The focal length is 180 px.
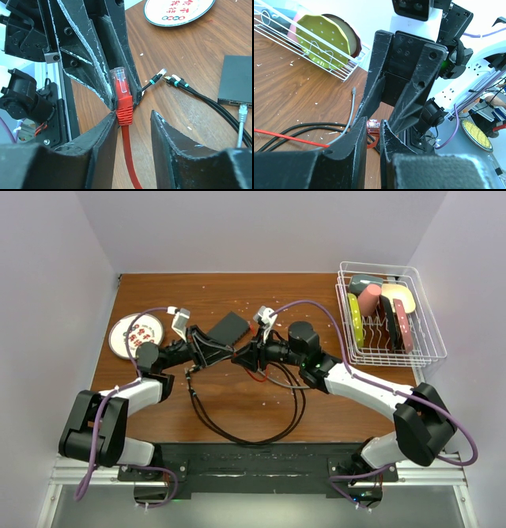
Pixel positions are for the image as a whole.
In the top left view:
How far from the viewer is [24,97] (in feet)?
1.232

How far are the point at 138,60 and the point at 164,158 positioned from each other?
0.407 metres

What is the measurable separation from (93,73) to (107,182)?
0.081 m

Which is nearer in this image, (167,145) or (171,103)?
(167,145)

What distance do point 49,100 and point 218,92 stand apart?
42.8 cm

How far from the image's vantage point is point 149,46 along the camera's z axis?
18.69 inches

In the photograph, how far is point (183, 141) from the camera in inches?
3.42

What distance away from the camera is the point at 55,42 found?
17.0 cm

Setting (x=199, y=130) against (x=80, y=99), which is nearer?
(x=199, y=130)

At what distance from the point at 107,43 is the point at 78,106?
1.154 ft

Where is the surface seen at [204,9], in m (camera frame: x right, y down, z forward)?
(0.200, -0.218, 0.440)

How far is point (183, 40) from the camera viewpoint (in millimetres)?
437

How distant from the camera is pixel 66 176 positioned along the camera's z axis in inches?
1.93

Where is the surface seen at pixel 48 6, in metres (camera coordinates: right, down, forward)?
(-0.064, -0.073, 0.149)

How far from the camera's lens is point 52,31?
0.165 metres

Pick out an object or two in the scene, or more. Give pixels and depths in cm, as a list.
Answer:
- red plug [122, 91]: 12.4 cm

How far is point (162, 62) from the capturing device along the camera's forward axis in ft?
1.416

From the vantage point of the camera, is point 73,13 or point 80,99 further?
point 80,99
